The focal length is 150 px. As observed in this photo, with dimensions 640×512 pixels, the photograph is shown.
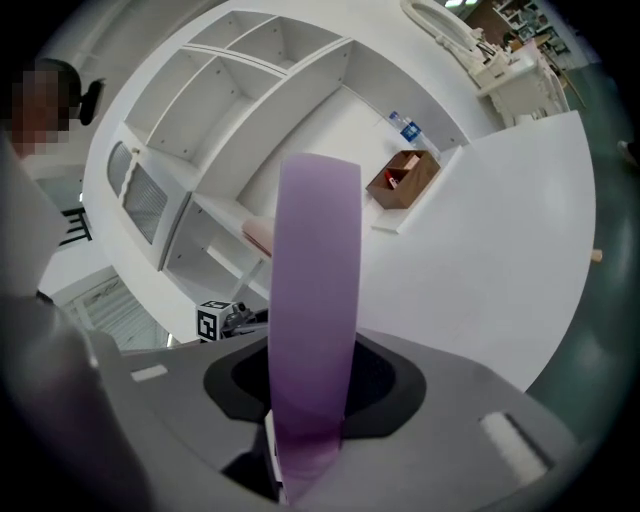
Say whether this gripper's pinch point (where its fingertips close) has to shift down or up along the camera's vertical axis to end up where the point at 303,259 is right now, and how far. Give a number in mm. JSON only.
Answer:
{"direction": "up", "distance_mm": 50}

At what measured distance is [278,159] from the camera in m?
0.548

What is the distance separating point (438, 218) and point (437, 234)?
0.176 ft

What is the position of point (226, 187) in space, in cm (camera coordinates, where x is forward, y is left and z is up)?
(43.9, 31.3, 22.1)

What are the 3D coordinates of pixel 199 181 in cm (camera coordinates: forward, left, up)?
(31.1, 31.3, 18.7)

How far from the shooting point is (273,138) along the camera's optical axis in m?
0.451

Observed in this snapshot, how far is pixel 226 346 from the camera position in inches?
2.45

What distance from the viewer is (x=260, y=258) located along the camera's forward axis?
36.5 centimetres

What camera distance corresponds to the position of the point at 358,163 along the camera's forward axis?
0.559m

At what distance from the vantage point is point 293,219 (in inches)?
2.93

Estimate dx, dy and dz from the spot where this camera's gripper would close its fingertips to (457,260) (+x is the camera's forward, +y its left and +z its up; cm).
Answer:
(8.4, -22.5, 4.1)

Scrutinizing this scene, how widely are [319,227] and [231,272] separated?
664 mm

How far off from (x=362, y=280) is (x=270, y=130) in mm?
549

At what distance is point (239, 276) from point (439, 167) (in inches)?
33.85

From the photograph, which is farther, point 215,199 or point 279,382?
point 215,199

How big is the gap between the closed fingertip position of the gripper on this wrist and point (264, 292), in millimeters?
609

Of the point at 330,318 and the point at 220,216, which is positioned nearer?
the point at 330,318

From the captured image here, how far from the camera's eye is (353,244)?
0.078 meters

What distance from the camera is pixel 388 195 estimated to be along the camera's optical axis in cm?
43.2

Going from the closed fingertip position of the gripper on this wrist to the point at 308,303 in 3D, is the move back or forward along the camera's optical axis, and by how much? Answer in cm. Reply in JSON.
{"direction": "back", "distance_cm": 3.6}

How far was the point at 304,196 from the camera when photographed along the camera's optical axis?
76mm

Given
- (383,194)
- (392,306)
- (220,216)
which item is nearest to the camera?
(392,306)

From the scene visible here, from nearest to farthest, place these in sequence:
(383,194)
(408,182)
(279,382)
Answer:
(279,382), (408,182), (383,194)

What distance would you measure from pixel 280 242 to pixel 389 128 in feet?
2.514

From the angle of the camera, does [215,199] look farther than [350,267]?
Yes

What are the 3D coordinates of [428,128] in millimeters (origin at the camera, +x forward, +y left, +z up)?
(387, -400, 458)

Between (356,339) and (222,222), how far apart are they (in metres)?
0.390
